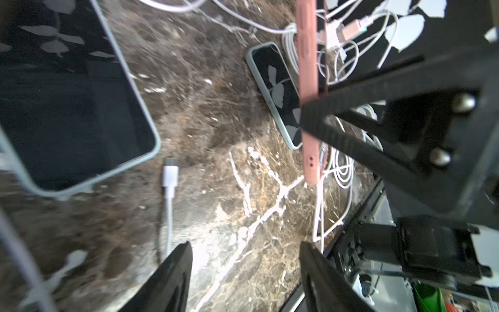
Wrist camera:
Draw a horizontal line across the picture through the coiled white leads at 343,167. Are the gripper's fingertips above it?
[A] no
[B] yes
[A]

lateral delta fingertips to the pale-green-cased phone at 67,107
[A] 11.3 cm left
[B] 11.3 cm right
[A]

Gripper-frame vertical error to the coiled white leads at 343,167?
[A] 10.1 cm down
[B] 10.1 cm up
[A]

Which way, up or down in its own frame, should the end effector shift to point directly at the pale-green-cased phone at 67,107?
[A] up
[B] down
[A]

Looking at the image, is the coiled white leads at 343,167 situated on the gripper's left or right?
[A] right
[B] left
[A]

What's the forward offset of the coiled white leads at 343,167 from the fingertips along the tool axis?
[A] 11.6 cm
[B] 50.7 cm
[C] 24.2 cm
[C]

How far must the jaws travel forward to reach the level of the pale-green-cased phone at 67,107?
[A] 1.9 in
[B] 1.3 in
[A]

